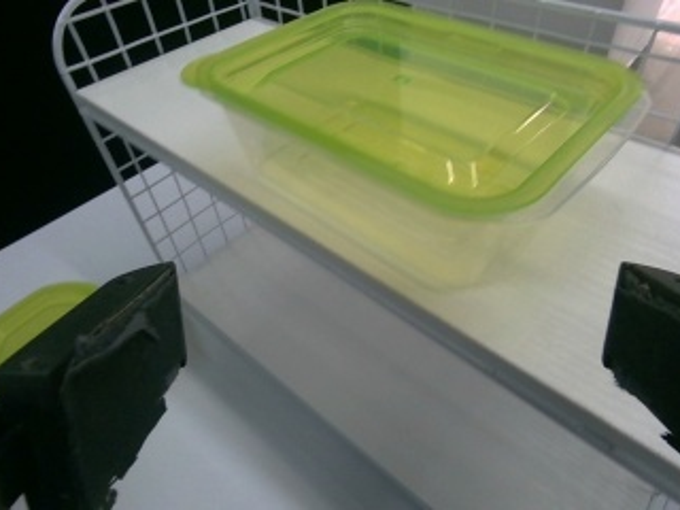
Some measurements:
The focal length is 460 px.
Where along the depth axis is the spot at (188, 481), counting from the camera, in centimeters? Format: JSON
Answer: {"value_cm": 32}
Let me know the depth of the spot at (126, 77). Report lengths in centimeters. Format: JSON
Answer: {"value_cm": 31}
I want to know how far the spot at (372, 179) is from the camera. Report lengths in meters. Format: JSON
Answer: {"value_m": 0.14}
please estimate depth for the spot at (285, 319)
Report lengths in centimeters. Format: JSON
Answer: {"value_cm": 39}
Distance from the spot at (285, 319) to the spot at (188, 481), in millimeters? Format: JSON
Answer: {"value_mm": 137}
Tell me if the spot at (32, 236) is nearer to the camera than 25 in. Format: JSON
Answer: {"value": true}
